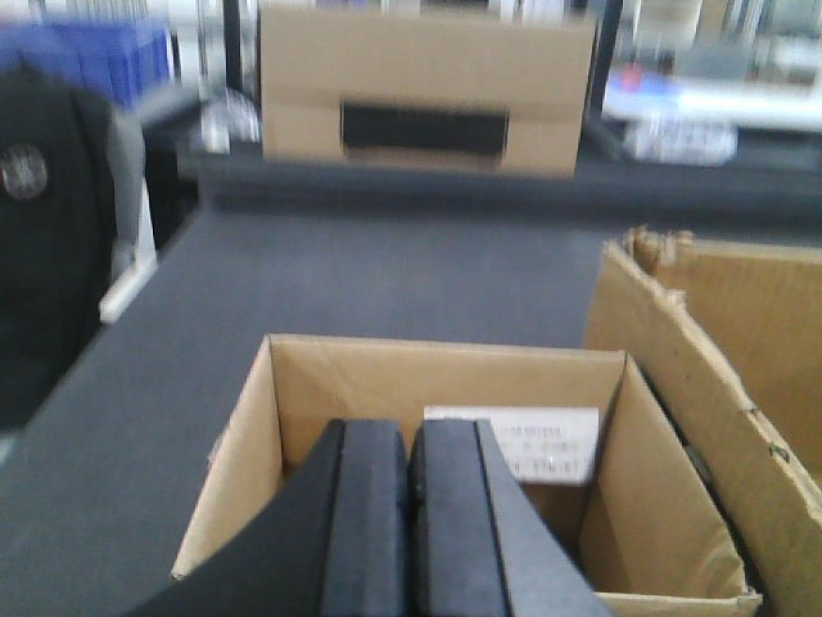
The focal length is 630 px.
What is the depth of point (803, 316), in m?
0.447
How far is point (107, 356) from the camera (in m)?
0.594
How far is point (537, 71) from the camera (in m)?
0.901
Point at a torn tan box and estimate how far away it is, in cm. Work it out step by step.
Pixel: (364, 86)
Endpoints: (261, 79), (584, 97)
Apparent size = √((584 − 261)² + (97 − 79)²) = 324 px
Physical size ≈ 46.0 cm
Distance from the camera = focal length × physical size / apparent size = 630 × 46.0 / 324 = 89.4 cm
